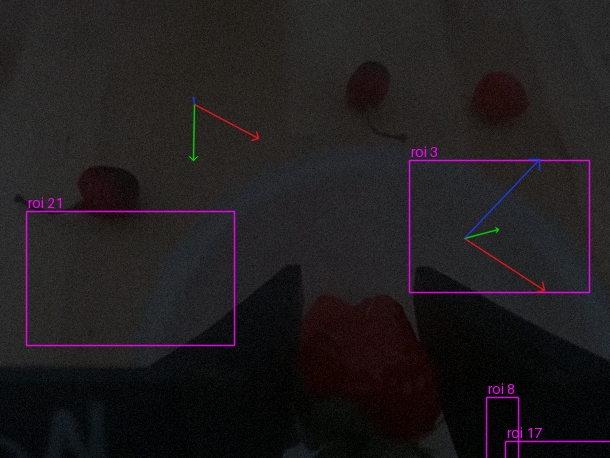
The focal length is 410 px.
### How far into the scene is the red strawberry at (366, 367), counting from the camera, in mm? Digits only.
83

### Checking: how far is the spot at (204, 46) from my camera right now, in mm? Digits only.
234

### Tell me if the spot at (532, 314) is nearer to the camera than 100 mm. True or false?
False

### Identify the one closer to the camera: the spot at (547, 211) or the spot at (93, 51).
spot at (547, 211)

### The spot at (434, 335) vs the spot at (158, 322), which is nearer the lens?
spot at (434, 335)

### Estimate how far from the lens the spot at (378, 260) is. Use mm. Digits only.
184

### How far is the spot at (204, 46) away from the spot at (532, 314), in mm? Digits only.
219

